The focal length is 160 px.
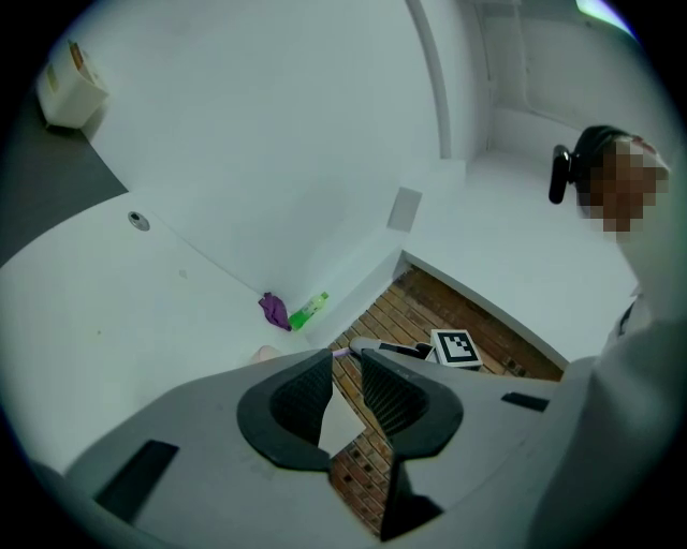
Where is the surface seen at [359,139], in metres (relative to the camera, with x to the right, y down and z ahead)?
(0.056, -0.515, 0.521)

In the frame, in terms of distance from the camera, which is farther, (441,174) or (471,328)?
(441,174)

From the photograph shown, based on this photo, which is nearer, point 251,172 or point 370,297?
point 251,172

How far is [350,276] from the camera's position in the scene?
775 millimetres

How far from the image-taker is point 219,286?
0.394 meters

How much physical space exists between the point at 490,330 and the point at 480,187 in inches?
37.11

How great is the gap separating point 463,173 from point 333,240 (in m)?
0.981

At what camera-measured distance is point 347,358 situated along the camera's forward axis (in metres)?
0.745

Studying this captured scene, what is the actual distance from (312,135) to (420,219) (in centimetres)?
62.2

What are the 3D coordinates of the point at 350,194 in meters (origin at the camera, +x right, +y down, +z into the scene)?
(0.024, -0.327, 0.635)

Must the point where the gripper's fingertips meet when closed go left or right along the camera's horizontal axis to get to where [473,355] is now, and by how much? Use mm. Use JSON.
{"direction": "right", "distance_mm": 167}

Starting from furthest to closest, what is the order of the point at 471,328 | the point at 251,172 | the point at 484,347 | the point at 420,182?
1. the point at 420,182
2. the point at 471,328
3. the point at 484,347
4. the point at 251,172

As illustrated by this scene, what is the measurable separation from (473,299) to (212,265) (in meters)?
1.010

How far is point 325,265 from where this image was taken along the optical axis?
29.21 inches

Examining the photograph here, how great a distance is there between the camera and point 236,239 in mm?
461

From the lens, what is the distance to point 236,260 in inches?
19.29

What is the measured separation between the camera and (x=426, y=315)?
2.372ft

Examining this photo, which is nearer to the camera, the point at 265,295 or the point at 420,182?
the point at 265,295

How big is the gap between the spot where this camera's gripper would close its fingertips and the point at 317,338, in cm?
69.1

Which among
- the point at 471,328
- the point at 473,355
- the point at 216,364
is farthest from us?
the point at 471,328

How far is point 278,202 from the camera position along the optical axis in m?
0.485

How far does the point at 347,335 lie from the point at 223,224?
729 mm

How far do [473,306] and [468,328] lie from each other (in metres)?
0.117

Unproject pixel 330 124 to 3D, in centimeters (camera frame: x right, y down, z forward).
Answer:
(-4.9, -50.1, 43.2)

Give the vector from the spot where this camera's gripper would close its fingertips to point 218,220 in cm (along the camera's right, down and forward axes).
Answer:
(-38.1, -21.0, 28.7)

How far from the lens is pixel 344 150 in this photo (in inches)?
20.29

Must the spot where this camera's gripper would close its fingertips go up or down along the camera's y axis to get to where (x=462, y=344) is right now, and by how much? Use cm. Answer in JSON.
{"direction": "down", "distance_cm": 4.7}
